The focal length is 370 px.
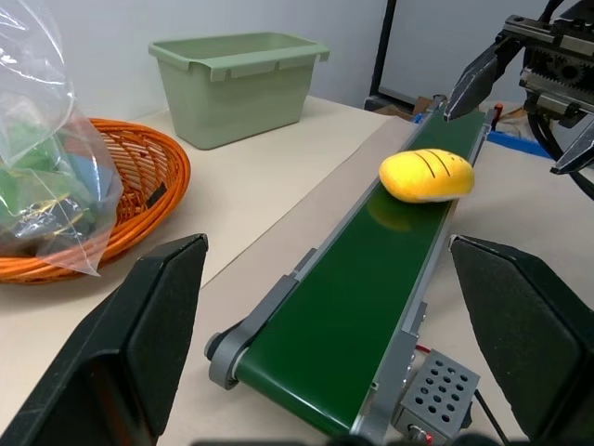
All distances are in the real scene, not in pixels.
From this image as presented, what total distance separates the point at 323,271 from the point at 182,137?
417 mm

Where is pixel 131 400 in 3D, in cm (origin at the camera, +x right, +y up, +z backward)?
(-2.8, -3.0, -6.2)

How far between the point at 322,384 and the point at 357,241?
5.66 inches

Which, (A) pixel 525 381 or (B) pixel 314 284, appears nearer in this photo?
(A) pixel 525 381

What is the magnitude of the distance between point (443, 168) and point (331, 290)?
17.9 cm

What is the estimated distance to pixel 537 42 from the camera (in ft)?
0.670

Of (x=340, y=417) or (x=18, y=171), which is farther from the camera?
(x=18, y=171)

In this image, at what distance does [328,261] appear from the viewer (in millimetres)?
308

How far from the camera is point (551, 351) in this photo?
65 millimetres

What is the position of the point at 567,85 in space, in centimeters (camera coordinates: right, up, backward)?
(15.4, 7.9, -20.5)

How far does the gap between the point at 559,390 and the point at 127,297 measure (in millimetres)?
79

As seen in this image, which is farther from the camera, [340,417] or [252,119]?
[252,119]

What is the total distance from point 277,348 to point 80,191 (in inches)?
8.61

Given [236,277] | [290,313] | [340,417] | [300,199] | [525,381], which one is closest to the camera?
[525,381]

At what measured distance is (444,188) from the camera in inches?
14.32

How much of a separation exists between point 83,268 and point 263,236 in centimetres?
18.9

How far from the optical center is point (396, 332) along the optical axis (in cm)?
25.6

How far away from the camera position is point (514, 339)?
2.94 inches

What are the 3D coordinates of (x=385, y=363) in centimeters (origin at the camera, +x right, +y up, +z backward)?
(5.7, -8.9, -23.2)

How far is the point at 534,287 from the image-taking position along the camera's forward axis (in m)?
0.070

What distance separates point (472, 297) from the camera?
9.0 centimetres

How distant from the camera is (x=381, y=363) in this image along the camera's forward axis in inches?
9.26

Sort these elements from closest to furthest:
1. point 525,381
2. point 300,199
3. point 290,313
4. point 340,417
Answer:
1. point 525,381
2. point 340,417
3. point 290,313
4. point 300,199
